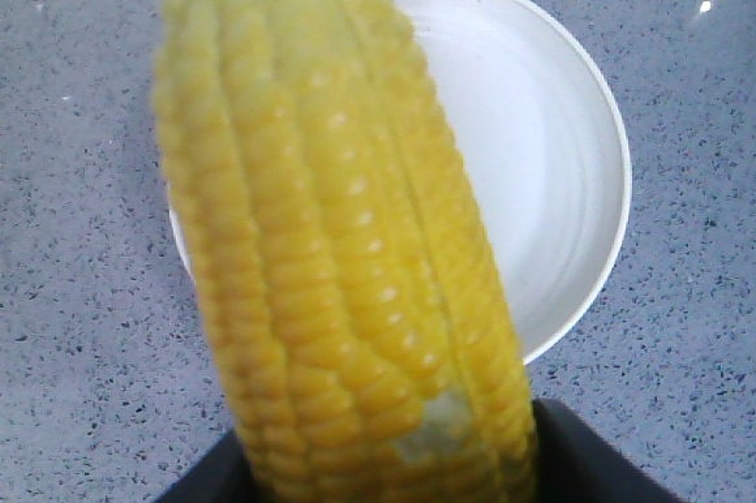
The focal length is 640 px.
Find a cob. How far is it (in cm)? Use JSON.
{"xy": [355, 313], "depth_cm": 8.3}
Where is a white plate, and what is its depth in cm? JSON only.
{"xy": [525, 97], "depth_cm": 29.7}
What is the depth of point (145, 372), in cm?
28.4
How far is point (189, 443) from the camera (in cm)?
27.7
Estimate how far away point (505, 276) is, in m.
0.284
